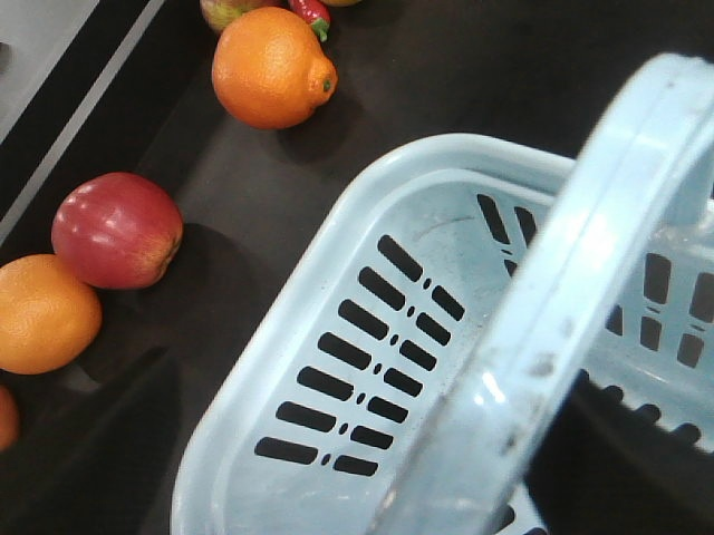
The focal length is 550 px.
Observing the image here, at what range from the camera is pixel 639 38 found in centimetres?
35.7

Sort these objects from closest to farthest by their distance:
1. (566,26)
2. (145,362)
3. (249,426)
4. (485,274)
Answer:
(145,362)
(249,426)
(485,274)
(566,26)

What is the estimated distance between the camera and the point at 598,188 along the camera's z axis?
0.278 feet

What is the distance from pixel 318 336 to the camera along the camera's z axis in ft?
0.730

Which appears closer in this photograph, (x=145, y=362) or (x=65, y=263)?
(x=145, y=362)

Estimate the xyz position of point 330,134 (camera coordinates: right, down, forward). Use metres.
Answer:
(-0.012, -0.088, 0.447)

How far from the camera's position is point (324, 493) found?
255 millimetres

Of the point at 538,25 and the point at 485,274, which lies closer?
the point at 485,274

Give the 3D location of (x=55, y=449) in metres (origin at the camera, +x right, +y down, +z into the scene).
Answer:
(-0.041, 0.029, 0.078)

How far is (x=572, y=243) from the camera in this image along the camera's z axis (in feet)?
0.272

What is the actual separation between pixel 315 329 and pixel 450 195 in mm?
75

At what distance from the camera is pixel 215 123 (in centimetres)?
52.0

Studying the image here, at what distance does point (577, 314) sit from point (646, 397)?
0.775 ft

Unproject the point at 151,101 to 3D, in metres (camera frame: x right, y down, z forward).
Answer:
(-0.186, -0.136, 0.534)

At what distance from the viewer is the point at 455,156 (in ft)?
0.673

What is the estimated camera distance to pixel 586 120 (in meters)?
0.351

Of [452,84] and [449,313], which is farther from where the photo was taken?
[452,84]

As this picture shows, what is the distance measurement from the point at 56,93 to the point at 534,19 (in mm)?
457

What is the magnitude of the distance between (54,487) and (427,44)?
0.424 metres

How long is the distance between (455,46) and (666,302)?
27.6cm

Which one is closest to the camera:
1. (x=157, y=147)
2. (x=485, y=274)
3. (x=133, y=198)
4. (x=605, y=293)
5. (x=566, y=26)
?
(x=605, y=293)

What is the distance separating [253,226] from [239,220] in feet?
0.059

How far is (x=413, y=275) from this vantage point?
257 mm
